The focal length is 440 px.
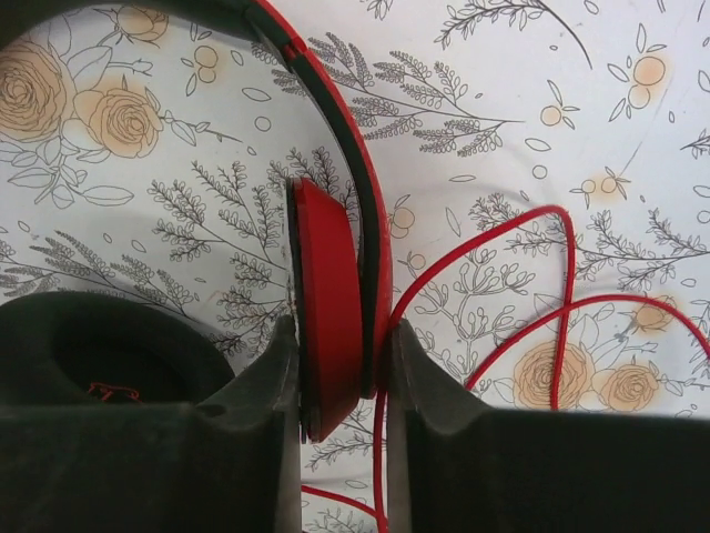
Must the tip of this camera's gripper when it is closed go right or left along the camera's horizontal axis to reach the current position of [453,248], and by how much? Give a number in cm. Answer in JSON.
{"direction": "right", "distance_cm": 4.4}

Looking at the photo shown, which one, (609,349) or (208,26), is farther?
(609,349)

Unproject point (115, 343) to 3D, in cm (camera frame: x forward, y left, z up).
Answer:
(17.3, 9.6, -2.9)

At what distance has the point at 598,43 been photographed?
0.563ft

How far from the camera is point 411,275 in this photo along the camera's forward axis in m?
0.19

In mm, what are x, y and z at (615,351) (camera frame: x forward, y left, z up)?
(208, -125, -39)

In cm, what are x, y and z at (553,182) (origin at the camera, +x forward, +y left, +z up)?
(18.6, -8.5, 3.8)

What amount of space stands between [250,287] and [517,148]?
0.13 meters

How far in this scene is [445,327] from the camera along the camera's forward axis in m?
0.20

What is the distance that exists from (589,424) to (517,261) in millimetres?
172

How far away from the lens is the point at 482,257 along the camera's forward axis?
7.61 inches

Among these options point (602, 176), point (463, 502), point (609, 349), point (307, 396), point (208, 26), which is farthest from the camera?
point (609, 349)

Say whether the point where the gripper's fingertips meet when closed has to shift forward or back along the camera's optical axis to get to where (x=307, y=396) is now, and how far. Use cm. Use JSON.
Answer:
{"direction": "back", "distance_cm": 3.4}

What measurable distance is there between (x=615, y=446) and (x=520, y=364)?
190mm

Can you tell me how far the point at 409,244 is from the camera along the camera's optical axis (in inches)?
7.51

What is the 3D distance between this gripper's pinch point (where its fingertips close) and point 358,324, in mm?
26

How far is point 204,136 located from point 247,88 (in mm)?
26

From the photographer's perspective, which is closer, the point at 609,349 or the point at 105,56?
the point at 105,56

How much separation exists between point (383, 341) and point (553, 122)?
0.386 feet

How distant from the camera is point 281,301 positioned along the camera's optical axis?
0.20m

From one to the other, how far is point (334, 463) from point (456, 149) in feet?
0.53

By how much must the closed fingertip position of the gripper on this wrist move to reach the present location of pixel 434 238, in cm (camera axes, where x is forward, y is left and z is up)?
(4.1, -3.6, 3.4)

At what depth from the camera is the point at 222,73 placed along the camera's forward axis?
0.17 metres

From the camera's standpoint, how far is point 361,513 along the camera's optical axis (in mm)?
228

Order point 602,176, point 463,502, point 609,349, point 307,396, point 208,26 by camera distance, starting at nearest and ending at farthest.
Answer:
point 463,502
point 307,396
point 208,26
point 602,176
point 609,349

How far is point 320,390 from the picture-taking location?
0.372 feet

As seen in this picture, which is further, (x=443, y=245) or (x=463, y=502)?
(x=443, y=245)
